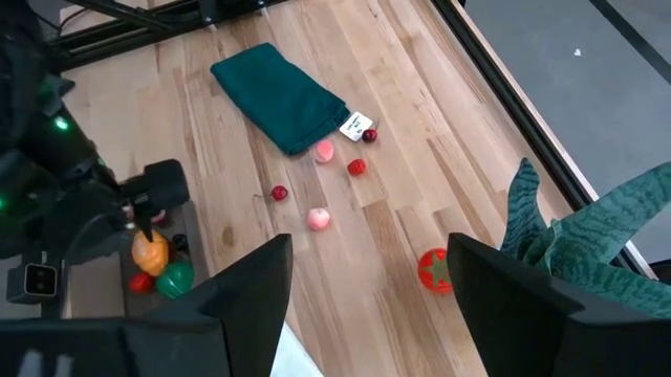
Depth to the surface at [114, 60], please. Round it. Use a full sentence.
The z-distance from the camera to the surface at [114, 60] is 26 in.
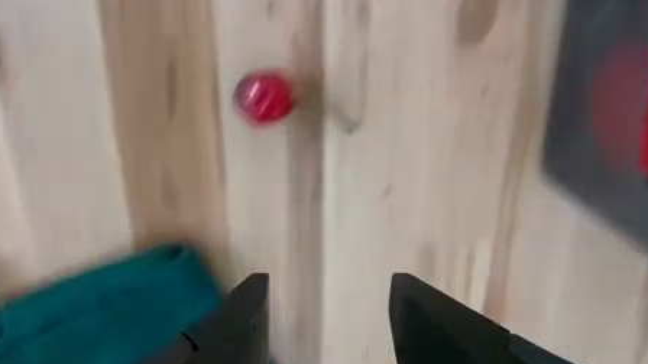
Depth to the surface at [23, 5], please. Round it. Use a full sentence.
The z-distance from the camera to the surface at [23, 5] is 7 in.
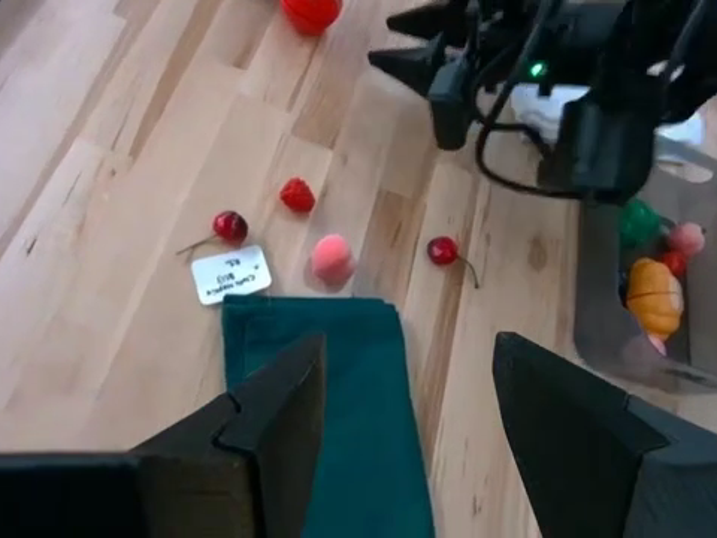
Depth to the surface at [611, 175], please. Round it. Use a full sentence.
The z-distance from the camera to the surface at [611, 175] is 12 in.
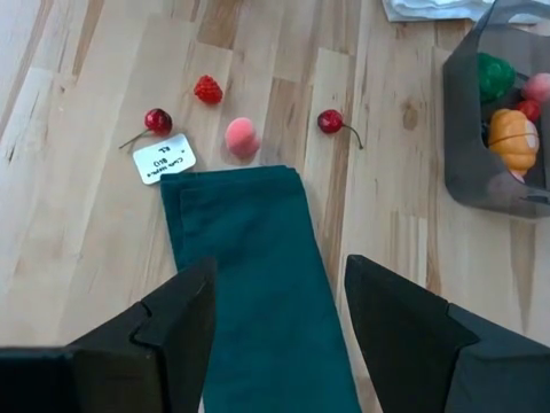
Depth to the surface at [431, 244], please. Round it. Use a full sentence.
The z-distance from the camera to the surface at [431, 244] is 15 in.
